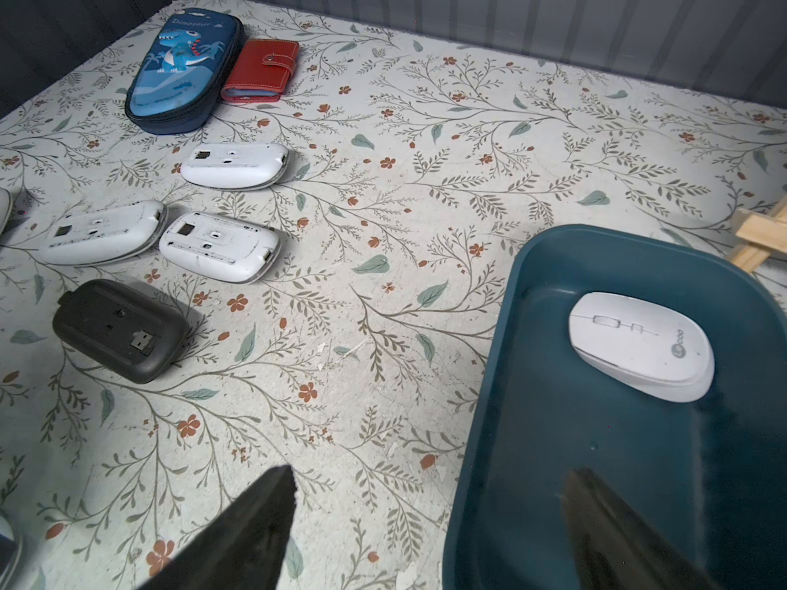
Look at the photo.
the white mouse located at <632, 338> width, estimated - 6 cm
